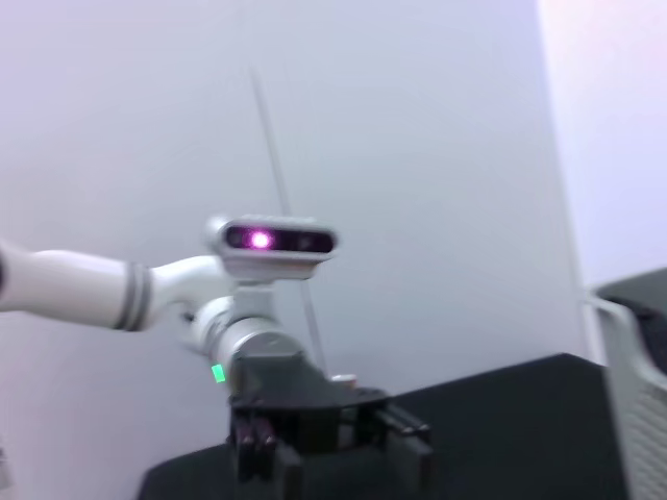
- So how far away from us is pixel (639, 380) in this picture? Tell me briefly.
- The range from the camera to pixel (639, 380) is 38.9 centimeters.
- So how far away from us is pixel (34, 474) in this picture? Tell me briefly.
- The range from the camera to pixel (34, 474) is 79.4 centimeters.
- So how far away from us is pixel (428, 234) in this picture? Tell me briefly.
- The range from the camera to pixel (428, 234) is 84.3 centimeters.
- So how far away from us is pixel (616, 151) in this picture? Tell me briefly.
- The range from the camera to pixel (616, 151) is 75.7 centimeters.
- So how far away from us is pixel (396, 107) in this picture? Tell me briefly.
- The range from the camera to pixel (396, 107) is 81.9 centimeters.
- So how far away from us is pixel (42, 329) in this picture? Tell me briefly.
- The range from the camera to pixel (42, 329) is 77.6 centimeters.
